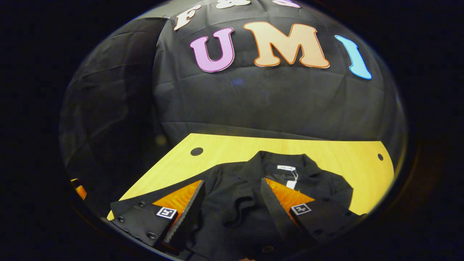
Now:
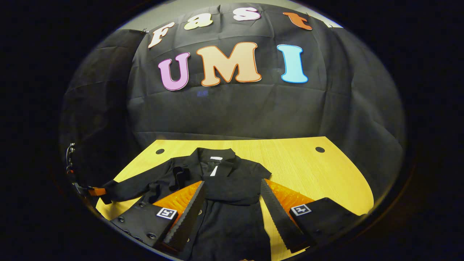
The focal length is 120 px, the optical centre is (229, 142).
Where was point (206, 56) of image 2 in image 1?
[257, 30]
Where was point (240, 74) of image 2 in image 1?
[305, 57]
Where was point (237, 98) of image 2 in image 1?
[303, 86]
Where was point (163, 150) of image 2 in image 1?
[201, 149]
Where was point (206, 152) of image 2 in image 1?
[270, 158]
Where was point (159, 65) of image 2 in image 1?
[192, 44]
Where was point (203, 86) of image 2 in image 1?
[257, 66]
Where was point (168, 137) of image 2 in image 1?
[207, 130]
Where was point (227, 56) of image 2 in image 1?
[286, 34]
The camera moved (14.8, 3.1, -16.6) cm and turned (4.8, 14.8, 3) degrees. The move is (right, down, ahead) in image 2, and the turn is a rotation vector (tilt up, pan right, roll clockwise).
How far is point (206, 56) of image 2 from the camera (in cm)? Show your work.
In image 1: (257, 30)
Lens distortion: too large to triangulate
Depth by eye ≈ 52.4 cm
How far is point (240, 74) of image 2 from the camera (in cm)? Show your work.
In image 1: (305, 57)
Lens distortion: too large to triangulate
Depth by eye ≈ 57.3 cm
